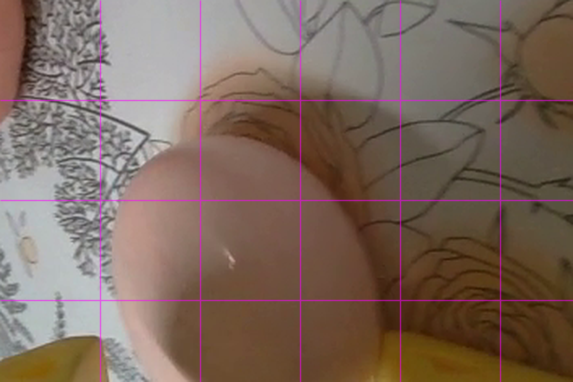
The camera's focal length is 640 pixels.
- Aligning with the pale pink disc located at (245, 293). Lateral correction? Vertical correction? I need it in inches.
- 0.0 inches to the right, then 0.6 inches up
